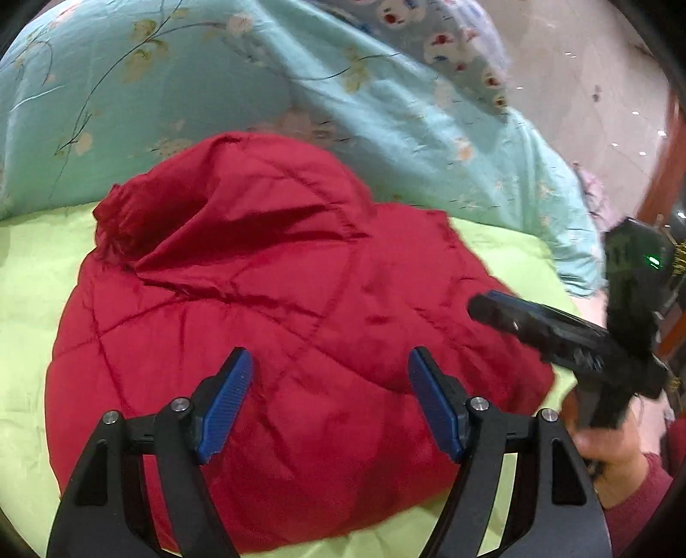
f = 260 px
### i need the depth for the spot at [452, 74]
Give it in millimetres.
About 316 millimetres from the camera.

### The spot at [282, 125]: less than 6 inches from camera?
No.

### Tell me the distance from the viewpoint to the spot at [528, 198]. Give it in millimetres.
Its depth is about 537 millimetres.

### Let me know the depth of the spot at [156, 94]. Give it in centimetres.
It's roughly 18.4 centimetres from the lens.

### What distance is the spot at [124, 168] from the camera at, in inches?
Roughly 9.0 inches from the viewpoint.

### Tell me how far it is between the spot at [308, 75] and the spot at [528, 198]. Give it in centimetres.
Around 63.1 centimetres, point to point.

